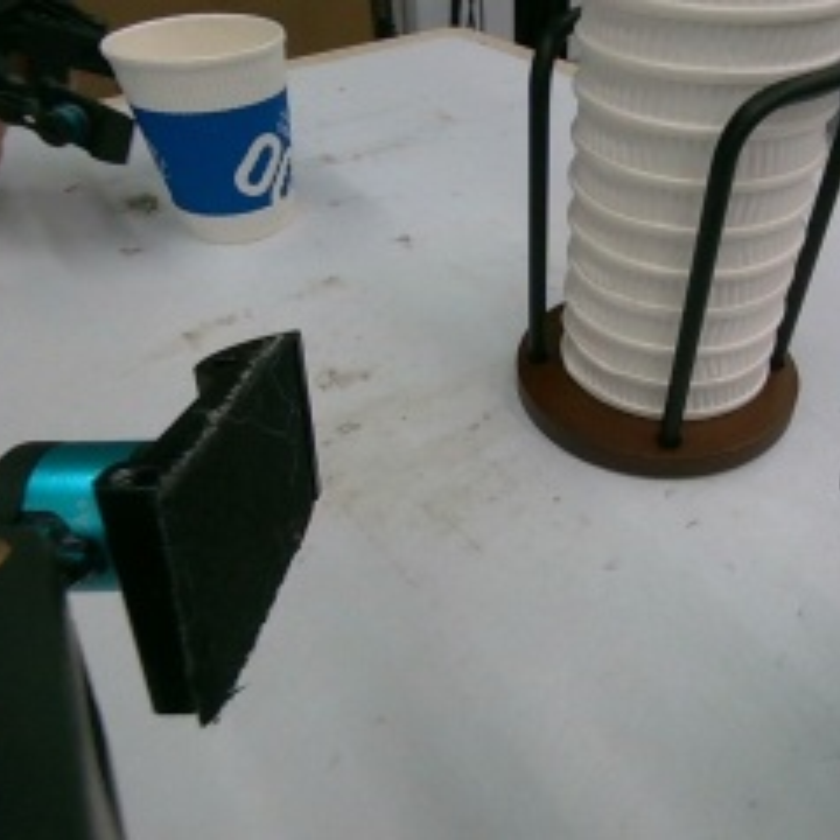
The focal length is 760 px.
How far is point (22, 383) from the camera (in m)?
0.30
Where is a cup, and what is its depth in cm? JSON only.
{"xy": [190, 113], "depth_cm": 33.5}
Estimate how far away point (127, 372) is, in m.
0.31
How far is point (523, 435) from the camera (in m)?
0.28
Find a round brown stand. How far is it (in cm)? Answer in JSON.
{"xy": [607, 435], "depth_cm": 26.1}
